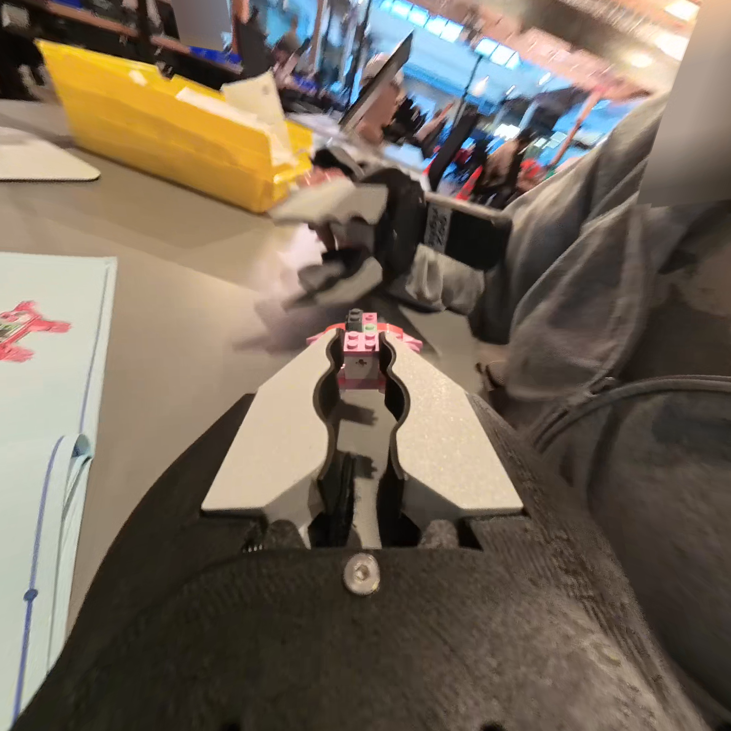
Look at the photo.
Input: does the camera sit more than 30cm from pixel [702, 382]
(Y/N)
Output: N.
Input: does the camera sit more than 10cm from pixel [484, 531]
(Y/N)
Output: N.
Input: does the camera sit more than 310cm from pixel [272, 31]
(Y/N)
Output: Y.
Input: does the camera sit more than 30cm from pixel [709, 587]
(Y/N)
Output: N.
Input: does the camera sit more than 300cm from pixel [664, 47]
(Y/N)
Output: Y.
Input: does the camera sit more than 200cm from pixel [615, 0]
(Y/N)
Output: Y.
